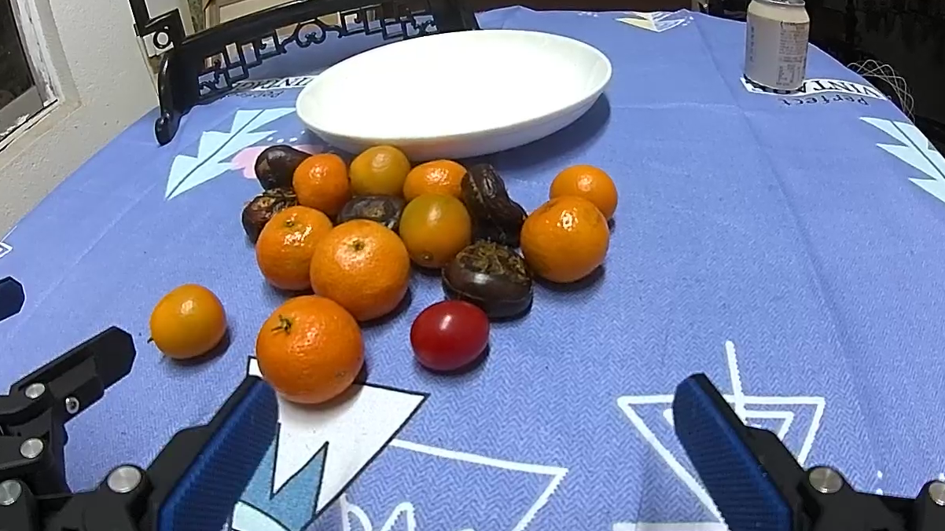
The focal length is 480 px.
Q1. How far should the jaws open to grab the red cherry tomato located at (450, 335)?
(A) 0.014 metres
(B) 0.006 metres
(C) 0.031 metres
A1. (C)

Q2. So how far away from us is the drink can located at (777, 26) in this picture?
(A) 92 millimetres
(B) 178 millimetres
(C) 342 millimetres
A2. (C)

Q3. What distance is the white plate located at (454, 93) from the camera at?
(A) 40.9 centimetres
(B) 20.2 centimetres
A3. (A)

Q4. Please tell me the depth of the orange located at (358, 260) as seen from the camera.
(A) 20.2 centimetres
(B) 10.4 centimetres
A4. (A)

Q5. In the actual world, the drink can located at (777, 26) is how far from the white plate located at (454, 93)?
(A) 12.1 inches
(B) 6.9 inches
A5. (A)

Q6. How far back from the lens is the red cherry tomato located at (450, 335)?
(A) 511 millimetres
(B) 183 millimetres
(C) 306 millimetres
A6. (B)

